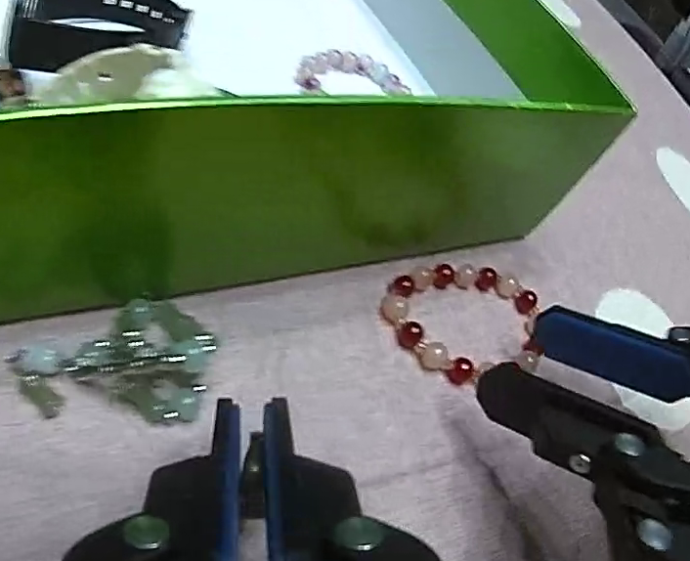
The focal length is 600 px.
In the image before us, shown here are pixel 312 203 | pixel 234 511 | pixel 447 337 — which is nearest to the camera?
pixel 234 511

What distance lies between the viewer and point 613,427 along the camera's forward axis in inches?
5.46

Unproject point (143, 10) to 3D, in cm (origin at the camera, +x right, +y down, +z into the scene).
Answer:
(-7.8, -10.9, 21.4)

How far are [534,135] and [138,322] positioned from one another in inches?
4.87

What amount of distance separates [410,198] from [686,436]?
0.167 metres

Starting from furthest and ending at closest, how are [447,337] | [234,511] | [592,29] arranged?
[592,29] → [447,337] → [234,511]

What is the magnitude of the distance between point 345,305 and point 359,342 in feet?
0.042

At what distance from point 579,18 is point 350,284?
0.408 m

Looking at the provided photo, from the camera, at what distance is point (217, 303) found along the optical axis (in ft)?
0.552

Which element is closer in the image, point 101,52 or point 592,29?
point 101,52

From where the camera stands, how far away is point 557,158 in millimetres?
189

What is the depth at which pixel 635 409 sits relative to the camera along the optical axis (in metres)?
0.219

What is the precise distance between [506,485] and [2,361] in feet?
0.490

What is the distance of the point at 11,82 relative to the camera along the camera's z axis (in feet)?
0.559

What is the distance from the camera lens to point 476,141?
157mm

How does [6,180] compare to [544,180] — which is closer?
[6,180]

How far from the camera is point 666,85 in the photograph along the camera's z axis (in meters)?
0.470

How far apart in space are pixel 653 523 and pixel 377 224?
11.1cm

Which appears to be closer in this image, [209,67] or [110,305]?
[110,305]

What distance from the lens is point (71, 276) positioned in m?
0.132

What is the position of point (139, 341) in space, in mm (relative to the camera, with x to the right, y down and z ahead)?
(-51, 16, 144)

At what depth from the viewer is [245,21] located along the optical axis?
9.88 inches

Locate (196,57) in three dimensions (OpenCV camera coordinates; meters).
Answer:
(-0.057, -0.090, 0.223)
